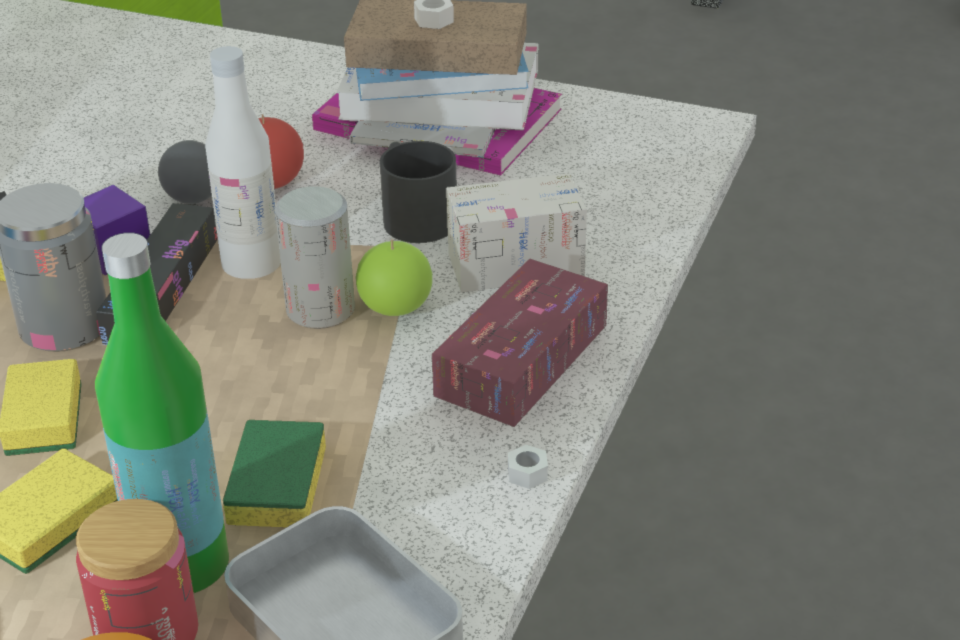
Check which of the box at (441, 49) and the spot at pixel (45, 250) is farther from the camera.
The box at (441, 49)
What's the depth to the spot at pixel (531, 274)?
1.49 m
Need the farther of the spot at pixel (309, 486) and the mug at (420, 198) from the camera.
The mug at (420, 198)
